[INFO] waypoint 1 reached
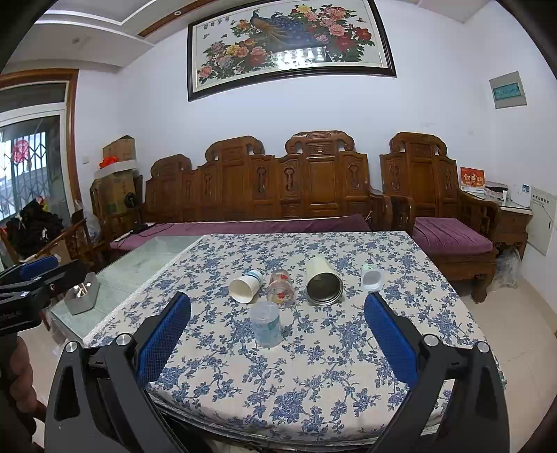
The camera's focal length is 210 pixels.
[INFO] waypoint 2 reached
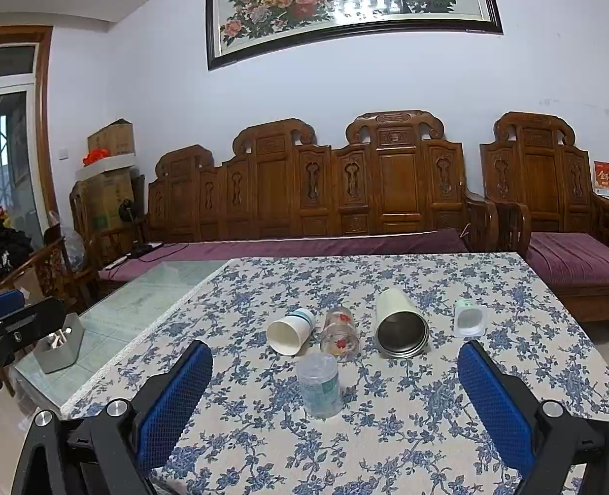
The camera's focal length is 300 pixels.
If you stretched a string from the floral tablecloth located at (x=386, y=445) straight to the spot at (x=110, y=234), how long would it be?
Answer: 2.07 m or so.
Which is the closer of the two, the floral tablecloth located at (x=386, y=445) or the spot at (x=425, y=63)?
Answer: It looks like the floral tablecloth located at (x=386, y=445) is nearer.
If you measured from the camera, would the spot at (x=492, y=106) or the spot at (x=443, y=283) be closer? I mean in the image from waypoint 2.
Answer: The spot at (x=443, y=283) is closer to the camera.
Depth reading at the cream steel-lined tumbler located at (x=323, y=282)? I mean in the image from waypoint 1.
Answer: It's roughly 0.52 m from the lens.
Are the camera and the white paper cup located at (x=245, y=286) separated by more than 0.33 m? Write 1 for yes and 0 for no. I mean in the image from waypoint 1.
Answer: 1
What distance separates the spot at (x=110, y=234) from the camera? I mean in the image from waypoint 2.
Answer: Roughly 1.77 m from the viewpoint.
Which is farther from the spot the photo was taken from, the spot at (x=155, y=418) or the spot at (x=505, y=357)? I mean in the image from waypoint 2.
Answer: The spot at (x=505, y=357) is farther.
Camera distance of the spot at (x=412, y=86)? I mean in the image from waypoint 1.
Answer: Around 1.16 m.
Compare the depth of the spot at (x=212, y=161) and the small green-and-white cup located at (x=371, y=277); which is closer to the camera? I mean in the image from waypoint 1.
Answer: the small green-and-white cup located at (x=371, y=277)
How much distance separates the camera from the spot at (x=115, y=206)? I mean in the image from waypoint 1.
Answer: 1.63 m, roughly.
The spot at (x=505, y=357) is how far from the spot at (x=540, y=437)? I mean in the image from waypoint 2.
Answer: They're about 0.47 m apart.
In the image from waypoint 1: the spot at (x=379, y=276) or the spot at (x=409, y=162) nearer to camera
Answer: The spot at (x=379, y=276) is in front.
